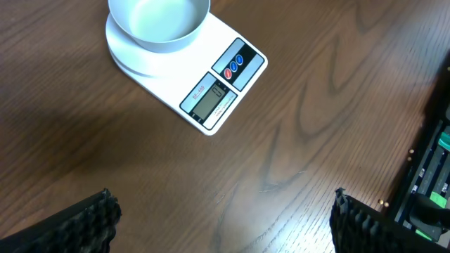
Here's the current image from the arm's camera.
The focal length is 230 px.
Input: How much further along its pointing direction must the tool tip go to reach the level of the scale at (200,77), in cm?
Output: Approx. 25.1cm.
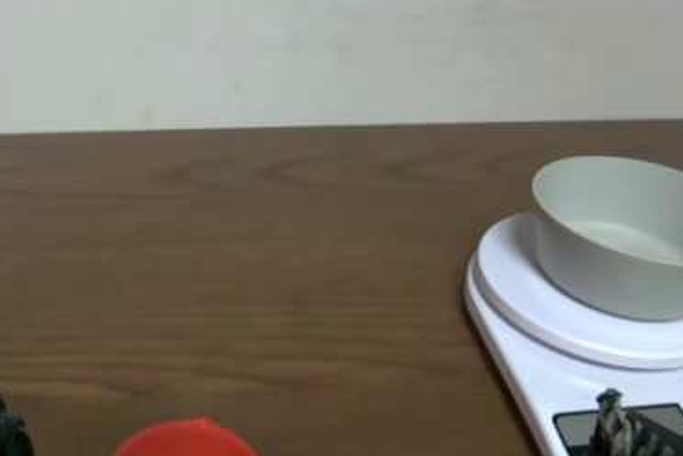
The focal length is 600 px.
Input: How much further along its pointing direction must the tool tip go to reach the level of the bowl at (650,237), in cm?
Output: Approx. 26.8cm.
